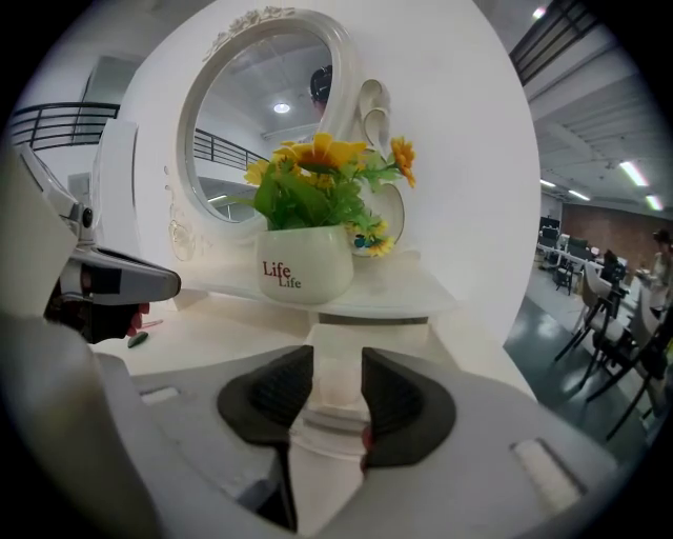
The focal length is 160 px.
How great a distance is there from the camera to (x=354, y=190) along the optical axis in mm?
144

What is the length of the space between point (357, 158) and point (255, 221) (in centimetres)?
23.8

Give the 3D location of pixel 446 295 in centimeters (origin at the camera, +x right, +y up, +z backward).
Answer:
(12.7, -2.9, -16.3)

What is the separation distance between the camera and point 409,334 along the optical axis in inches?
6.52

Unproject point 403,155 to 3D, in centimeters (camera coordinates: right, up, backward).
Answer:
(4.4, 7.7, -8.9)

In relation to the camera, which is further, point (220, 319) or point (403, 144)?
point (220, 319)

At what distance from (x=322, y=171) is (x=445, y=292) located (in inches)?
7.54

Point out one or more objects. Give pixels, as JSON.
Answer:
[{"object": "vanity", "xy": [334, 396]}]

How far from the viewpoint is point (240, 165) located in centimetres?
376.2

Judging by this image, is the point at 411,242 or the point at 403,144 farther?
the point at 411,242

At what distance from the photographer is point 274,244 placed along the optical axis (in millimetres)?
154

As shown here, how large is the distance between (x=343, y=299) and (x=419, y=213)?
0.643 ft

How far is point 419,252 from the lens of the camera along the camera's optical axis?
0.25m

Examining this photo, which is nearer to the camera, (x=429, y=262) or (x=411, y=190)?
(x=411, y=190)

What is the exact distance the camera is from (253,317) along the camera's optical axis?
0.952 ft

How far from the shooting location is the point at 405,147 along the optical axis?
0.09 meters

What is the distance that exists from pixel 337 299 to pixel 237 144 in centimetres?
559.3

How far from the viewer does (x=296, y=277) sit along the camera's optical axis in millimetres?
152
